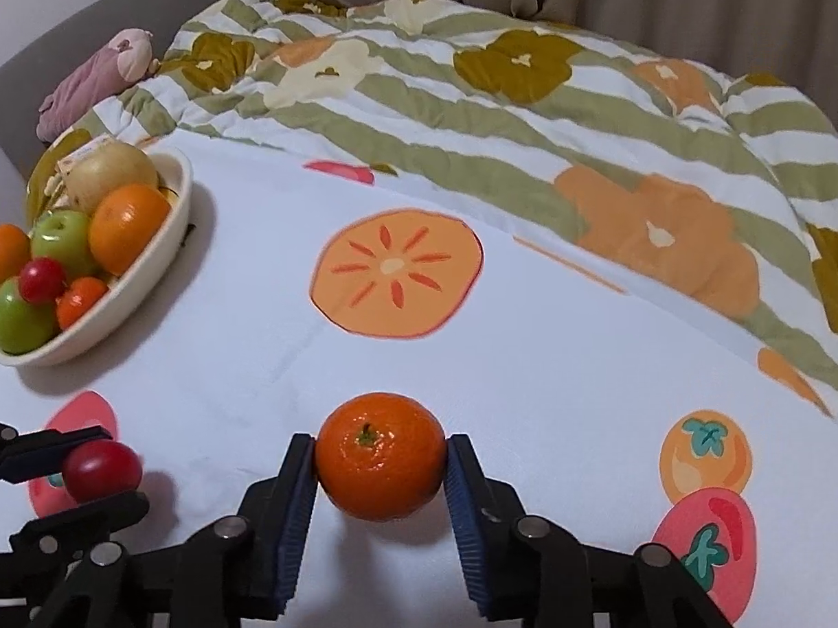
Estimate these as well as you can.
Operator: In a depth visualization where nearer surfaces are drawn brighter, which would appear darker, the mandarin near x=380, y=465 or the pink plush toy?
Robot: The pink plush toy
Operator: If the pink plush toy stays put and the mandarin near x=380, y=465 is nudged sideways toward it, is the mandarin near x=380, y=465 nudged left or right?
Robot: Left
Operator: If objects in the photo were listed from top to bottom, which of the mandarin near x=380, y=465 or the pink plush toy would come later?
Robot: The mandarin
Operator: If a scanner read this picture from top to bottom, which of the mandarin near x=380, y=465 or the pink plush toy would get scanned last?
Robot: The mandarin
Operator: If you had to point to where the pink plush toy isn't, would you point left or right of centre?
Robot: Right
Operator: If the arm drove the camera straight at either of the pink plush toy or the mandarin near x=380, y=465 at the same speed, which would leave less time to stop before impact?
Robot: The mandarin
